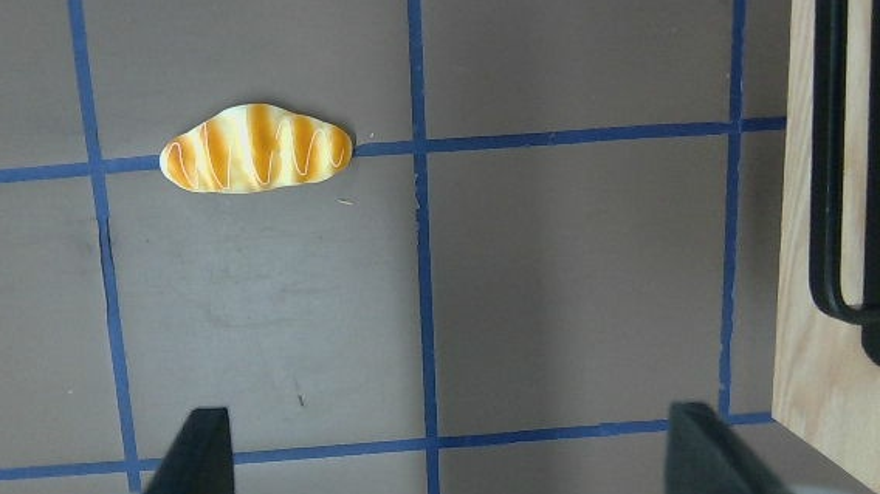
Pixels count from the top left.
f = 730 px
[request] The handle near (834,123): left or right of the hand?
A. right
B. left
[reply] A. right
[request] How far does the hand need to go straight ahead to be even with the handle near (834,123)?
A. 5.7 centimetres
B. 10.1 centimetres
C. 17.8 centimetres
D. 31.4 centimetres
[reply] C. 17.8 centimetres
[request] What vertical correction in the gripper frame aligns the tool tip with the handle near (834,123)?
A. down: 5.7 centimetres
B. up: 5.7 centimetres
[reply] B. up: 5.7 centimetres
